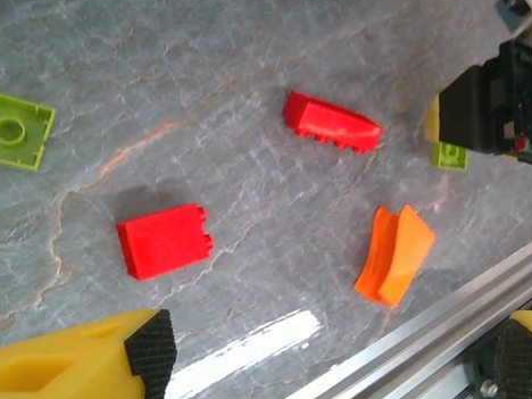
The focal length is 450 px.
**Length of the red oblong brick near [331, 119]?
A: 7.1 centimetres B: 2.5 centimetres C: 4.2 centimetres**
A

**The red oblong brick near [331, 119] — how wide is it in reality?
A: 5.4 centimetres B: 2.6 centimetres**
B

**If you measured straight from the green square near [9, 127] to the red oblong brick near [331, 119] with a ruler, what would you get?
A: 12.1 centimetres B: 17.7 centimetres**
B

**Tell which is farther away: the green square near [9, 127] or the red oblong brick near [331, 119].
A: the green square B: the red oblong brick**
B

